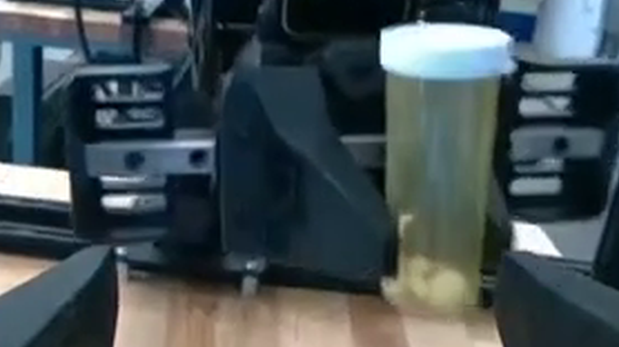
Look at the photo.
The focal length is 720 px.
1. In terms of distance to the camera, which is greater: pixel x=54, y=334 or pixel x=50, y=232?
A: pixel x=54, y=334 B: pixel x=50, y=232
B: pixel x=50, y=232
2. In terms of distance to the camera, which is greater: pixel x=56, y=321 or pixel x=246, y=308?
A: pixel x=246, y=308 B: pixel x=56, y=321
A: pixel x=246, y=308
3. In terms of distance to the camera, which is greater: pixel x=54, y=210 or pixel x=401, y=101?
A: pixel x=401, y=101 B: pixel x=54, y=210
B: pixel x=54, y=210
